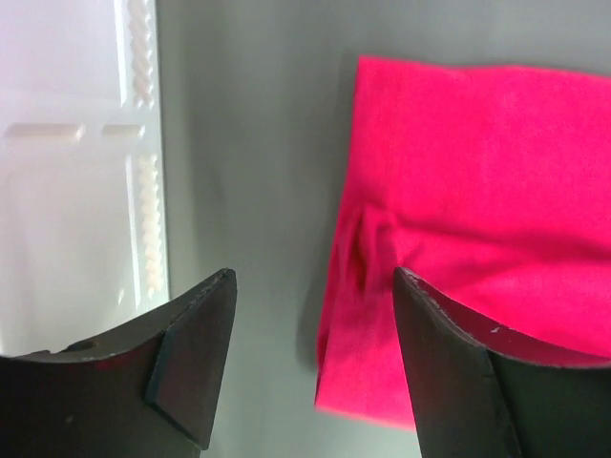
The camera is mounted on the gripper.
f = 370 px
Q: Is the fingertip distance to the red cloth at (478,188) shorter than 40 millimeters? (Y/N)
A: N
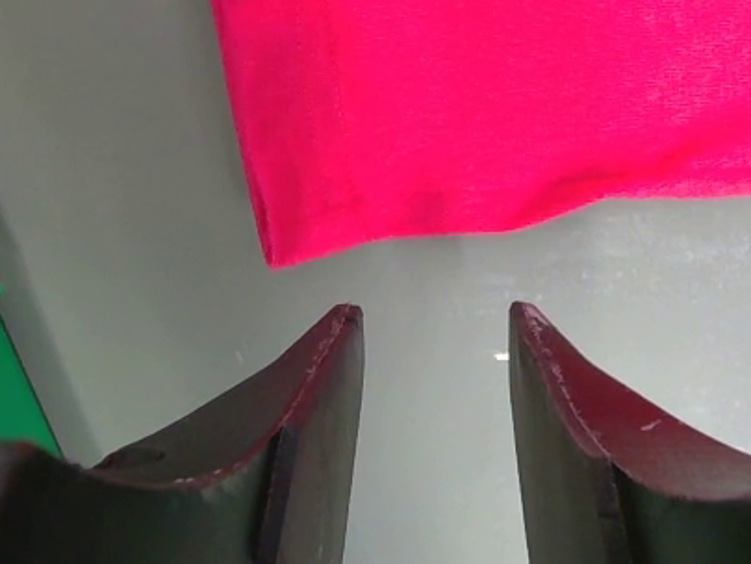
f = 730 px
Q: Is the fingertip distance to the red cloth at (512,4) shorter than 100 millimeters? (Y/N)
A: Y
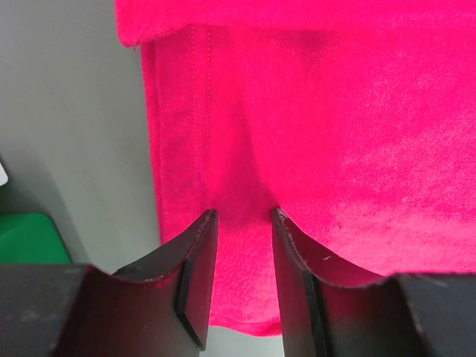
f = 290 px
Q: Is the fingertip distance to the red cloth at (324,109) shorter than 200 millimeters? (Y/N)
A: Y
